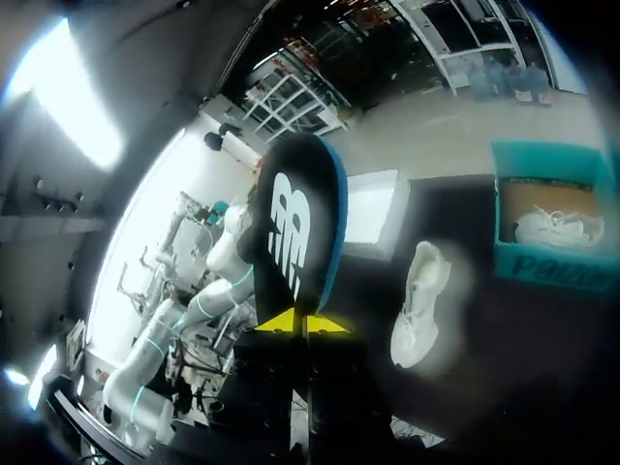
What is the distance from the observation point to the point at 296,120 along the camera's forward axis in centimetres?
406.8

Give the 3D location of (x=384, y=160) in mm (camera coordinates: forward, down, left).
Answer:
(2126, -863, -933)

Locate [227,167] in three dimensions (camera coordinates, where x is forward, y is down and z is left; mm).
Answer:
(4483, -1625, 1825)

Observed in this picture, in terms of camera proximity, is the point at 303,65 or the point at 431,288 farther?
the point at 303,65

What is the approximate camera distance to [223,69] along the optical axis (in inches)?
125.12

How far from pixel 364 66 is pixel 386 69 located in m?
0.544

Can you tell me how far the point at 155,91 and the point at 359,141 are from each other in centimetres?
390.2

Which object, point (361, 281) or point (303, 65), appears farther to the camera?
point (303, 65)

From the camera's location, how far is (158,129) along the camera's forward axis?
334.7cm

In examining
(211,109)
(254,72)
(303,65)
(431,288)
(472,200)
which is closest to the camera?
(431,288)

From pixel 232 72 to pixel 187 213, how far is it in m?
4.582

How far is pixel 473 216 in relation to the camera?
0.415m

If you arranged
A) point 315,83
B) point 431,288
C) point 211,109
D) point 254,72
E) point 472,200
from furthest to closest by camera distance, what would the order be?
1. point 254,72
2. point 211,109
3. point 315,83
4. point 472,200
5. point 431,288

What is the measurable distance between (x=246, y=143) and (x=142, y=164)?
103.39 inches

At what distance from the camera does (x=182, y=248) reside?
148.22 inches

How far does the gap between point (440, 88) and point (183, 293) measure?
5623 mm

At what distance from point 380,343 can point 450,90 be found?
3156 millimetres

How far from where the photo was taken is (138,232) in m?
3.299

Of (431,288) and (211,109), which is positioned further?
(211,109)

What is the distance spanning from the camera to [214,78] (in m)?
3.399

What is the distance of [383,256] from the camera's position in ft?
1.842

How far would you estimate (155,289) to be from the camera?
4.611 feet

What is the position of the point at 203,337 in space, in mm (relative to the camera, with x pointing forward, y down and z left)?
(1945, 1183, 1145)
